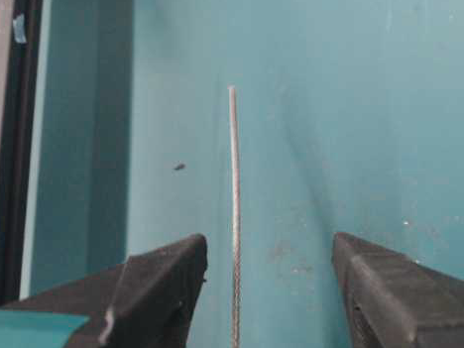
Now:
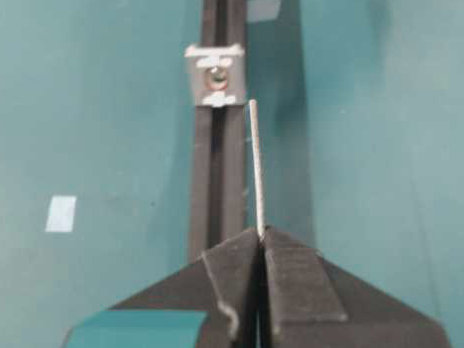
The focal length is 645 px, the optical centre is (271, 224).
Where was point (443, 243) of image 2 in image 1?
[269, 65]
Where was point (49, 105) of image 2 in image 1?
out of view
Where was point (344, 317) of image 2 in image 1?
on the gripper
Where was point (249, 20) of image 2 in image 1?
out of view
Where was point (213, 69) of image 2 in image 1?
out of view
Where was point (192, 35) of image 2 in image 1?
out of view
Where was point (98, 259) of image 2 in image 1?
out of view
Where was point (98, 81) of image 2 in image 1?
out of view
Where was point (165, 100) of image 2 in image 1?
out of view
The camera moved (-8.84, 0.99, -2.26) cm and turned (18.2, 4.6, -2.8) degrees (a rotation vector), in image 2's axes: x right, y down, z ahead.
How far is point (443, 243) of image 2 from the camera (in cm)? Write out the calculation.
Same point in image 1: (269, 65)
Lens distortion: small
Without the rotation = (269, 65) rotated by (-18.2, -4.6, 2.8) degrees = (220, 272)
Shift in x = 220 - 443 = -223 px
Pixels from centre = 220 - 271 = -51 px
Depth = (focal length * move right - pixels from centre * move ahead) / shift = (645 * (-8.84) - (-51) * (-2.26)) / (-223) = (-5701.8 - 115.26) / (-223) = -5817.06 / (-223) = 26.1 cm
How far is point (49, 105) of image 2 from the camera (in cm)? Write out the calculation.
Same point in image 1: out of view, so can't triangulate
Depth by eye ~ 29.6 cm
